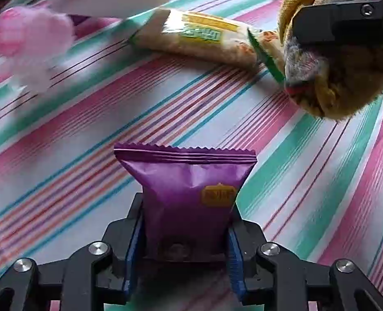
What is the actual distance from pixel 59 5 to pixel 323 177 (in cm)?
21.2

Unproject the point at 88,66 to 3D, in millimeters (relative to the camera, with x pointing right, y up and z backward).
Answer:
(-80, 68, -178)

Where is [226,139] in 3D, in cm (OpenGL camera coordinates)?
(2.2, 1.0, -16.0)

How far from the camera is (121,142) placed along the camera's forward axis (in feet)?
0.493

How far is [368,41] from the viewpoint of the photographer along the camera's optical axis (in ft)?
0.248

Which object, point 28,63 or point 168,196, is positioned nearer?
point 168,196

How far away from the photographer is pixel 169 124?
16.1cm

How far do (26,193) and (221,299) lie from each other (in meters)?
0.122

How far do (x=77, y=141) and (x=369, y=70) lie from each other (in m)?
0.163

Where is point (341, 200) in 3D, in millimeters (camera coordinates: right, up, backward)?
(98, -31, -145)

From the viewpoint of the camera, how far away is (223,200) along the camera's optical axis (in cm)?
9.4

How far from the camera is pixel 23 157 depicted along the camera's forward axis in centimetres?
13.5

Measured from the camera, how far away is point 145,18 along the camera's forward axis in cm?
21.6

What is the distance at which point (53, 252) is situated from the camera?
0.369 feet

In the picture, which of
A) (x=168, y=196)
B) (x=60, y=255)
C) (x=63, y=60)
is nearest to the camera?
(x=168, y=196)

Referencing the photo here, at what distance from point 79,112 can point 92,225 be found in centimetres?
7.7

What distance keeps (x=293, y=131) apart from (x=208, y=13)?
0.156 m

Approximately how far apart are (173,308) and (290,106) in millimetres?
156

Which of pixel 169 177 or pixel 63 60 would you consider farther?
pixel 63 60

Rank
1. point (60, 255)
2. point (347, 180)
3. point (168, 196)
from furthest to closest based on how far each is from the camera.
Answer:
point (347, 180) > point (60, 255) > point (168, 196)

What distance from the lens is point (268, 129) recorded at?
0.547 feet

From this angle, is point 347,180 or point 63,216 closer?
point 63,216

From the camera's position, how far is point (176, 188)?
0.093 meters
